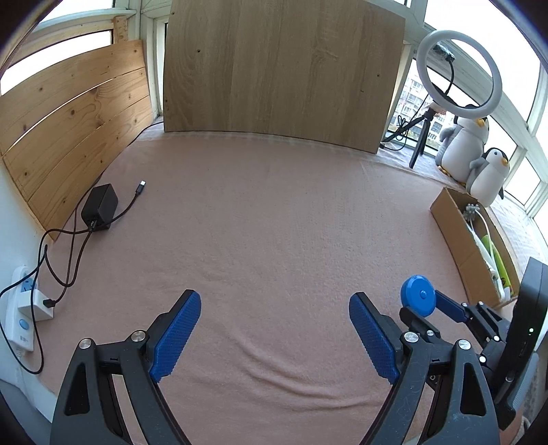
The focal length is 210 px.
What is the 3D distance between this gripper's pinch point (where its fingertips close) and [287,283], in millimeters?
102

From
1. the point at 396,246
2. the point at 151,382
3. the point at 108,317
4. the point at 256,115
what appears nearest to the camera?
the point at 151,382

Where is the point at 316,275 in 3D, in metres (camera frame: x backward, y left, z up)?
(-0.240, -0.048, -0.049)

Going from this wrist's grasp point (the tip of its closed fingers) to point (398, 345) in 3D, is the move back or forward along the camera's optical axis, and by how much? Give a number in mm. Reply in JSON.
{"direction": "back", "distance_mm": 68}

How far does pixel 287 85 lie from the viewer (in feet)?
1.233

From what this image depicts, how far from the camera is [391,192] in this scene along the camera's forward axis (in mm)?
371

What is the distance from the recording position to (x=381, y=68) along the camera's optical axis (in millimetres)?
328

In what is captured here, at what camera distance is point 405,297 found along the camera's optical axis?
0.588 feet

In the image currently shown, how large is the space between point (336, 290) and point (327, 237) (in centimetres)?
7.5

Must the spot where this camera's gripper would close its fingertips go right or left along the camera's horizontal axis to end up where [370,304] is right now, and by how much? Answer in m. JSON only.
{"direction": "right", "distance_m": 0.047}

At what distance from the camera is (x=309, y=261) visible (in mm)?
251

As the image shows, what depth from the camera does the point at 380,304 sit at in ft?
0.728

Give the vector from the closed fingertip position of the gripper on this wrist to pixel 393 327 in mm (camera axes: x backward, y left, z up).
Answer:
(56, -52, -6)

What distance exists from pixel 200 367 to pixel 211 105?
0.485 m

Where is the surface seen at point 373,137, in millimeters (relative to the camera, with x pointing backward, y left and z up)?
(-444, -245, 238)

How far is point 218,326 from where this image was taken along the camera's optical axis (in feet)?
0.623

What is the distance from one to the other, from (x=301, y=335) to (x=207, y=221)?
182mm

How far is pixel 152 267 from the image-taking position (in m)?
0.218

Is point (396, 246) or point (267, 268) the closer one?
point (267, 268)

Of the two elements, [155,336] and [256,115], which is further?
[256,115]

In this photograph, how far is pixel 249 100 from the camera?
1.307 ft

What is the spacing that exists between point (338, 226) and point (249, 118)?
0.319 metres

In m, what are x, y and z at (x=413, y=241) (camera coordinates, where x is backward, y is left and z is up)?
(-0.295, -0.228, -0.014)

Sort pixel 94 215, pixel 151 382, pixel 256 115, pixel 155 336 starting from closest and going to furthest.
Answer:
pixel 151 382, pixel 155 336, pixel 94 215, pixel 256 115

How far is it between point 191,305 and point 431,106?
667 mm

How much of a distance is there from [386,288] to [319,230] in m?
0.120

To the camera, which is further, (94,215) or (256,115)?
(256,115)
